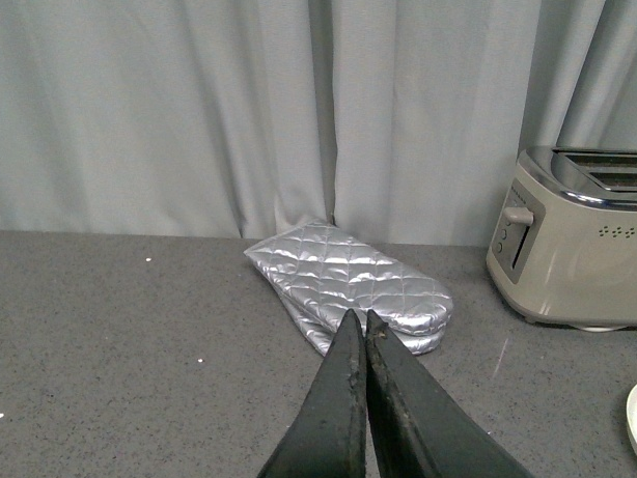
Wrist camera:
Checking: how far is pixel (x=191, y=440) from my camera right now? 37.4 centimetres.
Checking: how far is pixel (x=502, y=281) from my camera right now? 55.0 centimetres.
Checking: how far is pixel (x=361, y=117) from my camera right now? 55.0 centimetres.
